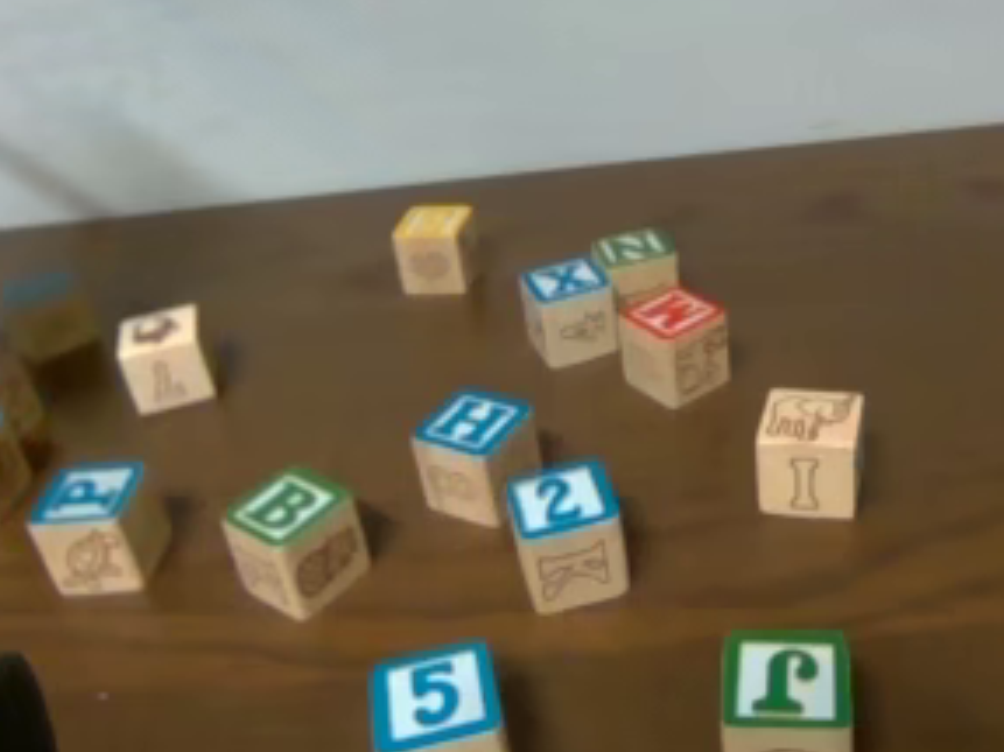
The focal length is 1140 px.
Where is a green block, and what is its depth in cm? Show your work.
Pixel: (785, 669)
Edges: (722, 678), (848, 678)
Apparent span = 848 - 722 = 126 px
Real span ≈ 3.0 cm
Depth = focal length × real span / apparent span = 1140 × 3.0 / 126 = 27.1 cm
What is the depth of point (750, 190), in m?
0.577
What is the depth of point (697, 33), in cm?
59.1
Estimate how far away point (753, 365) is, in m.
0.441
